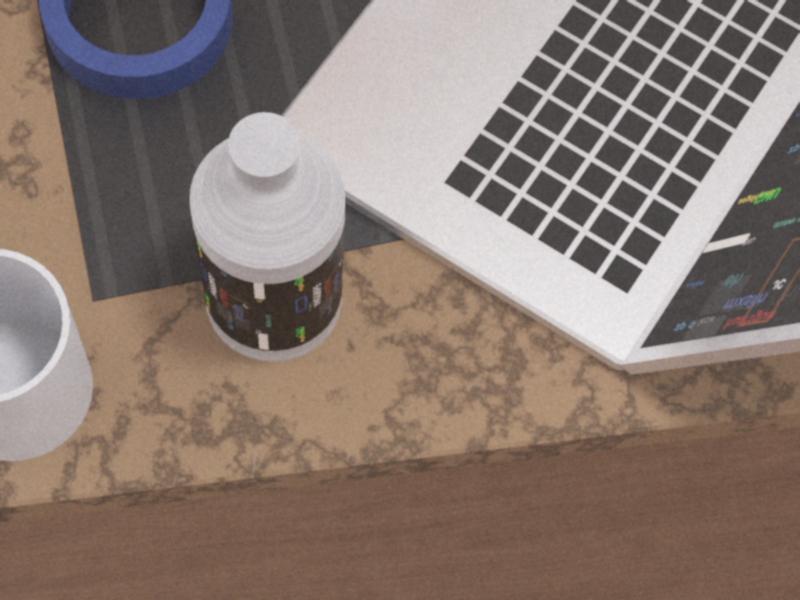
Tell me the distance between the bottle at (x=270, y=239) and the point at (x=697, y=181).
Roughly 10.4 inches.
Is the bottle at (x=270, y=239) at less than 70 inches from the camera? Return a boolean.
True
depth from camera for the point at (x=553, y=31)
Roughly 36.8 inches.
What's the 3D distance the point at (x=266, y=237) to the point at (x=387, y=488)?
Roughly 35.1 inches.
